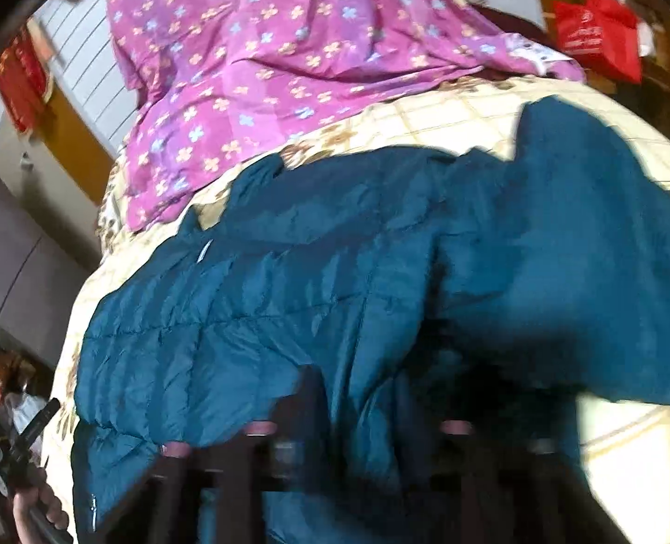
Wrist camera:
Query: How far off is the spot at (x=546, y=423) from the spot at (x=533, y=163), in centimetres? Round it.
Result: 13 cm
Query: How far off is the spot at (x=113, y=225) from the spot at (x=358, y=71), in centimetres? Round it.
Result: 92 cm
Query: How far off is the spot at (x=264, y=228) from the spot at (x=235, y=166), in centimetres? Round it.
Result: 39 cm
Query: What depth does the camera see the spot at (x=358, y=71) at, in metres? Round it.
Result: 0.61 m
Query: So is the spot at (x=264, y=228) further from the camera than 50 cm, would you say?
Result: No
